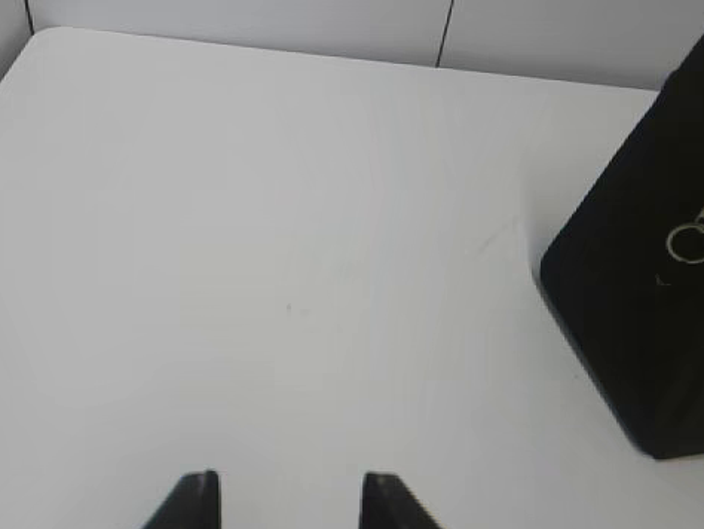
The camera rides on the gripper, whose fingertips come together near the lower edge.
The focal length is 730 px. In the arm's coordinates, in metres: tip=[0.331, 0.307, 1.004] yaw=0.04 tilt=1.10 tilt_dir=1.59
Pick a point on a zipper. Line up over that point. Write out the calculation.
Zipper: at (700, 225)
Spot straight below the gripper: below the image
Error right in the image: about 0.224 m
Error up in the image: about 0.243 m
Image right, in the arm's axes = (cos(yaw), sin(yaw)) = (cos(0.04), sin(0.04)) = (0.999, 0.040)
Image up, in the arm's axes = (-sin(yaw), cos(yaw)) = (-0.040, 0.999)
Move = error right * image right + error up * image up = 0.224 * (0.999, 0.040) + 0.243 * (-0.040, 0.999) = (0.214, 0.252) m
Target = tip + move = (0.331, 0.307) + (0.214, 0.252) = (0.545, 0.559) m
Length of the move = sqrt(0.214^2 + 0.252^2) = 0.331 m
Lined up before the move (within 0.02 m)? 0.331 >= 0.02, so no
